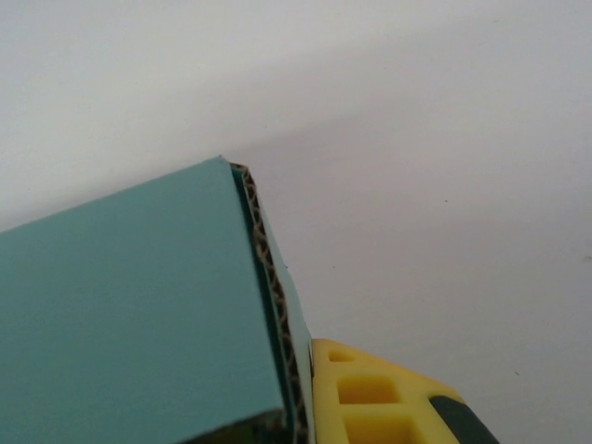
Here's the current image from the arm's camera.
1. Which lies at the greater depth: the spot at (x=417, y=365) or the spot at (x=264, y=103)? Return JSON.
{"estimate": "spot at (x=264, y=103)"}
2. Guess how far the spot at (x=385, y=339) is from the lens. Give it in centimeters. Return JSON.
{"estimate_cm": 13.2}
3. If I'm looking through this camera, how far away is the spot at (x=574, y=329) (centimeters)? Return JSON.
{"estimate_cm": 12.4}
